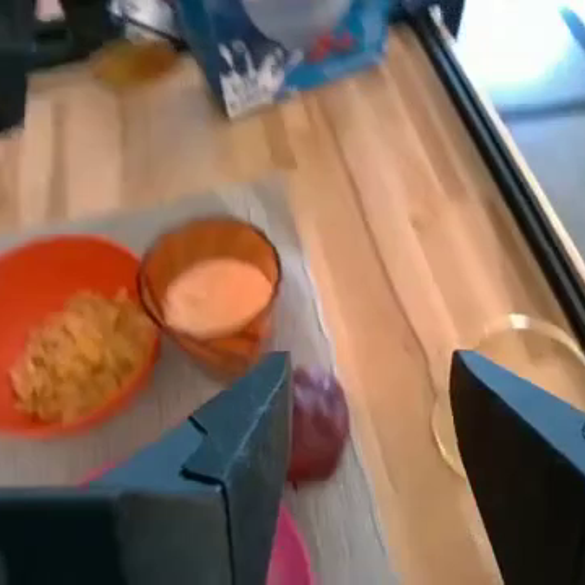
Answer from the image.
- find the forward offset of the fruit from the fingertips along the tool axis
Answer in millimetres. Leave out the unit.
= 202
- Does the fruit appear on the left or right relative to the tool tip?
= left
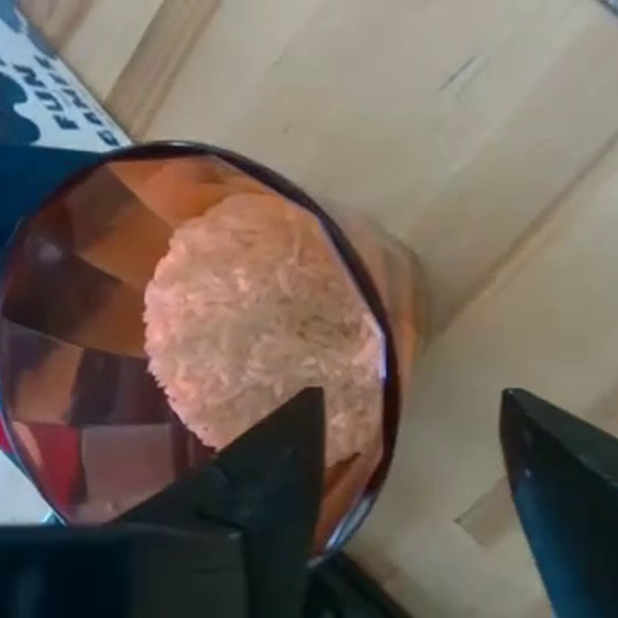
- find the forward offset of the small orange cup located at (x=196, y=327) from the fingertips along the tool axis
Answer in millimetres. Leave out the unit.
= 22
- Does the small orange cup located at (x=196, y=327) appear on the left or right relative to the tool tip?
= left
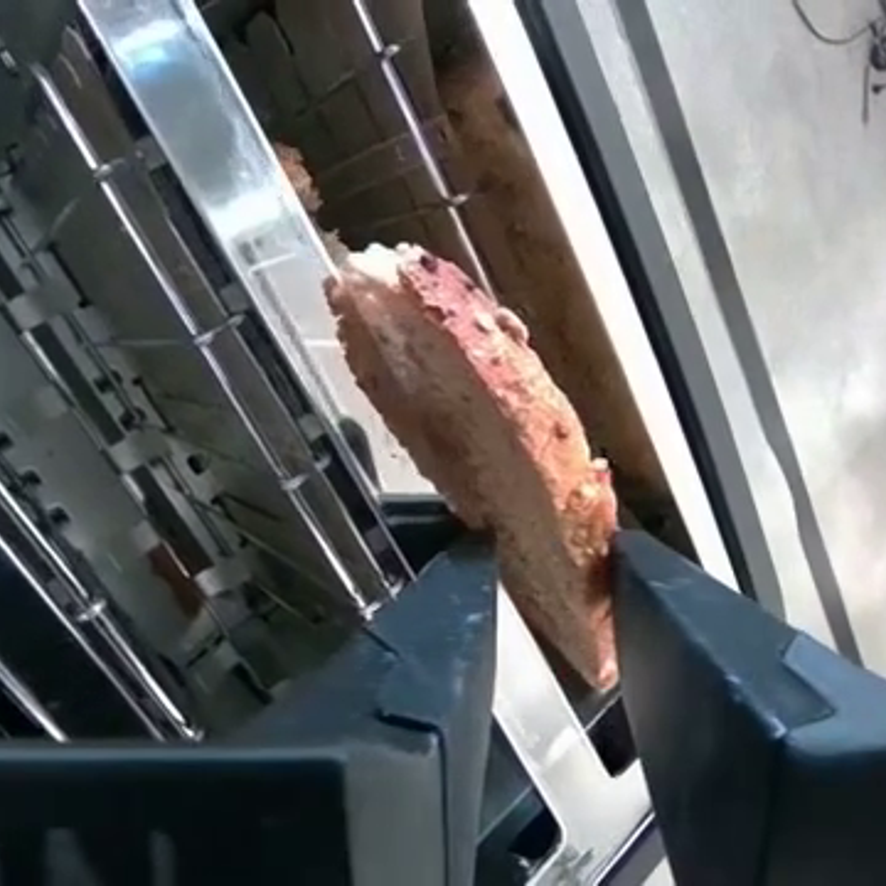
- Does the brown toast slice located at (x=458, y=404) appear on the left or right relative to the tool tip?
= left
